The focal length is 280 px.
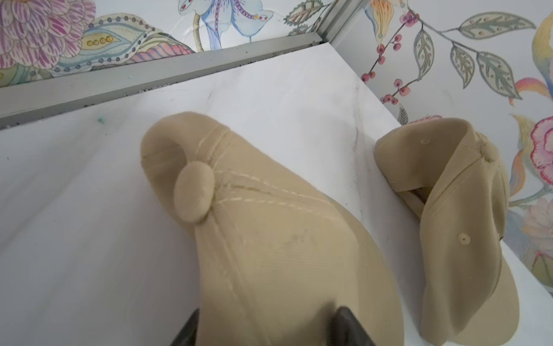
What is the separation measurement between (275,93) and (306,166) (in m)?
0.092

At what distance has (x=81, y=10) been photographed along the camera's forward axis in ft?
0.625

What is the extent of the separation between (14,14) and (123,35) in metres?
0.077

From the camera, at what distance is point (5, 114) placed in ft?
0.555

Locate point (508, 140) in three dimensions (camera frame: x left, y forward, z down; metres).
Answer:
(-0.384, 0.468, -0.052)

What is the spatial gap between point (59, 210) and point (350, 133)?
0.310 meters

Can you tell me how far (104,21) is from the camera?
0.687ft

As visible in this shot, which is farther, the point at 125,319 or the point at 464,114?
the point at 464,114

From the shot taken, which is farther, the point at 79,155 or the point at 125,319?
the point at 79,155

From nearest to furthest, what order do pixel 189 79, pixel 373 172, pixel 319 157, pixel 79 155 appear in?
pixel 79 155 < pixel 189 79 < pixel 319 157 < pixel 373 172

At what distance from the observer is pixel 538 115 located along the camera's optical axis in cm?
43.5

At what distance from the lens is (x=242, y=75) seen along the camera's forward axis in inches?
11.83

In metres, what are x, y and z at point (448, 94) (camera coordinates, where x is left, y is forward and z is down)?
(-0.299, 0.487, -0.129)

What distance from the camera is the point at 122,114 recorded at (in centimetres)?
20.1

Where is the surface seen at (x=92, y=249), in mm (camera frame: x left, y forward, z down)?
(98, 150, 38)

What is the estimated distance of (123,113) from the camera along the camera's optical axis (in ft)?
0.661

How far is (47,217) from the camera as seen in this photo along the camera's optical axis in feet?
0.480

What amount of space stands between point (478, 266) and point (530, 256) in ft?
1.360

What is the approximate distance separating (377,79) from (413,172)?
0.286m

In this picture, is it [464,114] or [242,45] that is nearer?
[242,45]

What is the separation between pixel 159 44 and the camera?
269 mm

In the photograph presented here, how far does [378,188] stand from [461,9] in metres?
0.323

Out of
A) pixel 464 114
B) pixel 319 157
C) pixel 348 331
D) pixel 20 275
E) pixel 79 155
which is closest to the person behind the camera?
pixel 348 331
